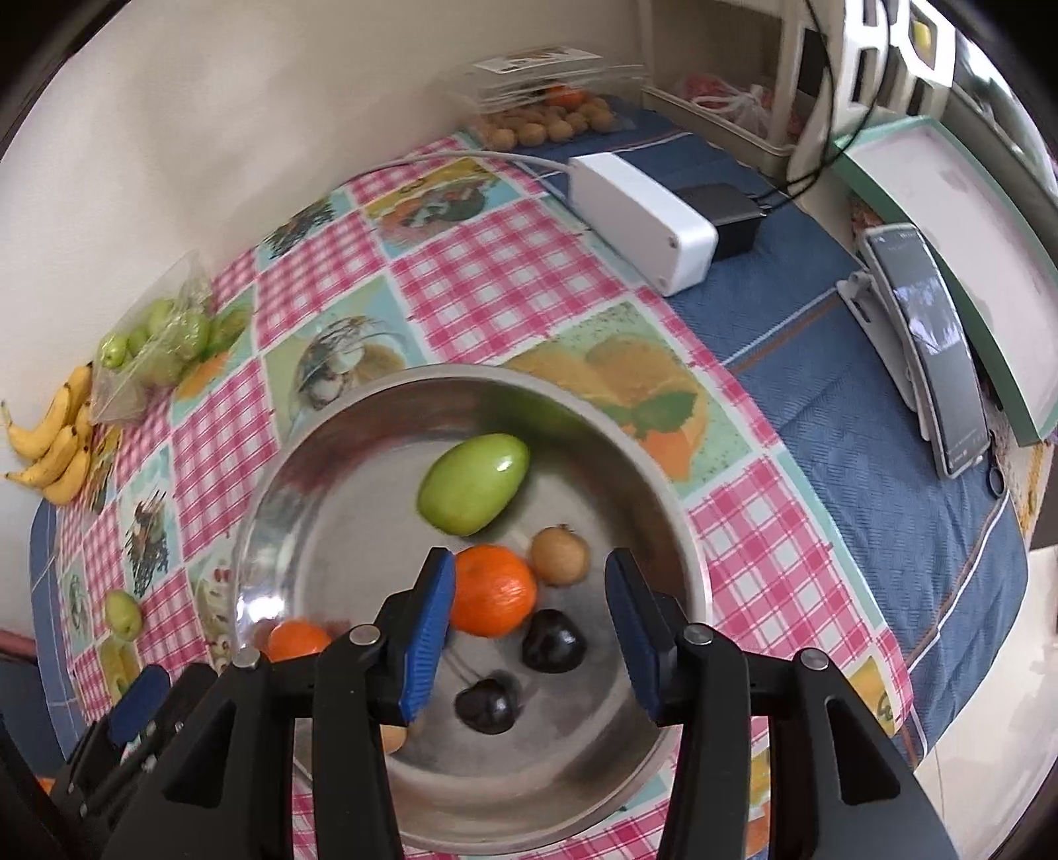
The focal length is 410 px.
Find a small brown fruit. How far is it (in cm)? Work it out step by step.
Location: (561, 554)
Edges: (551, 526), (567, 586)
Span in the image = sqrt((567 - 551)**2 + (586 - 526)**2) = 62 px
True span ~ 2.7 cm
Depth = focal length * true span / span in the image = 410 * 2.7 / 62 = 17.9 cm
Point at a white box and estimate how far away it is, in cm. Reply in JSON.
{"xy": [641, 219], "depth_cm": 20.1}
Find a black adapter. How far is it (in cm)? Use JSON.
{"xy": [727, 212], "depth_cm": 19.9}
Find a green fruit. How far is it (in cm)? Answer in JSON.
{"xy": [473, 482], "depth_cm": 17.0}
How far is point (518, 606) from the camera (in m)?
0.15
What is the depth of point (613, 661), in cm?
16.2
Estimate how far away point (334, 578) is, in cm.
19.6
